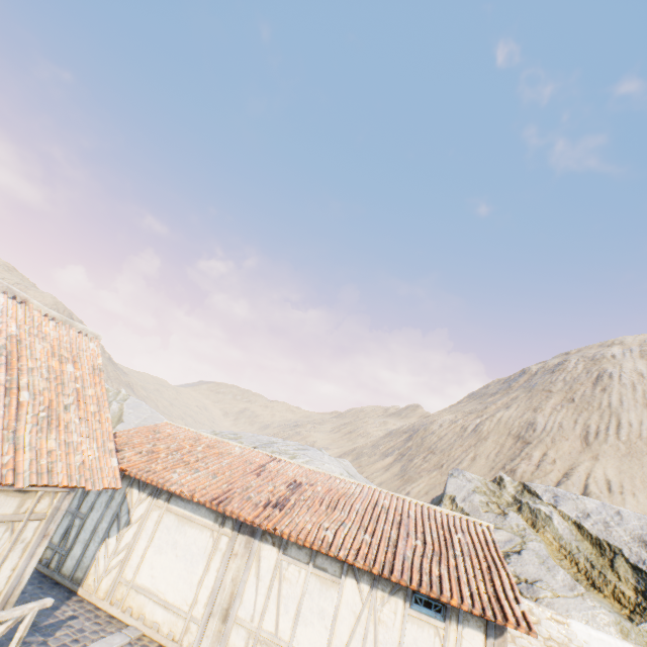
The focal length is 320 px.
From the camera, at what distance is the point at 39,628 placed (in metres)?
6.73

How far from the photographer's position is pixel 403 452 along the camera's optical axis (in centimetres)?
5541

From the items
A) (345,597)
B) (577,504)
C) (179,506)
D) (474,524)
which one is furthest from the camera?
(577,504)

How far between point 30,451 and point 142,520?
15.0ft

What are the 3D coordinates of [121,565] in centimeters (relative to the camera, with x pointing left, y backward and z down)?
(522, -837, 626)

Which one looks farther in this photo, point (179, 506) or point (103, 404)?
point (179, 506)

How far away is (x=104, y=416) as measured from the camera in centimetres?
756

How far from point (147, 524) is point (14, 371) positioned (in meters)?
5.38

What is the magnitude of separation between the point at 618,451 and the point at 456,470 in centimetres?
2955

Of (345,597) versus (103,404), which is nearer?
(345,597)

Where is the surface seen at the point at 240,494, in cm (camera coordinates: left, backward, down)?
(218, -845, 448)

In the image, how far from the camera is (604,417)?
42.4 m

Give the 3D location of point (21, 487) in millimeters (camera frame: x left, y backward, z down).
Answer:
(4835, -5184, 2632)

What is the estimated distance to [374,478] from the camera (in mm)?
48688

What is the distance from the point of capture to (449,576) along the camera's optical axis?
264 inches

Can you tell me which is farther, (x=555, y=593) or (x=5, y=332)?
(x=555, y=593)

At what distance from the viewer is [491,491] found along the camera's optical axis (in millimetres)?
17812

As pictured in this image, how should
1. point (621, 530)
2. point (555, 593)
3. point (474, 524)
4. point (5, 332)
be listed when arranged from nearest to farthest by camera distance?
point (5, 332) < point (474, 524) < point (555, 593) < point (621, 530)

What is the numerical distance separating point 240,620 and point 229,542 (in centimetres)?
152

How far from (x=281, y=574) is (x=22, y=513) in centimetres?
532

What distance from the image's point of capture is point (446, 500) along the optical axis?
17.2 metres

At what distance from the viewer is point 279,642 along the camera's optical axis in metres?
6.97

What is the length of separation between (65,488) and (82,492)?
15.9ft
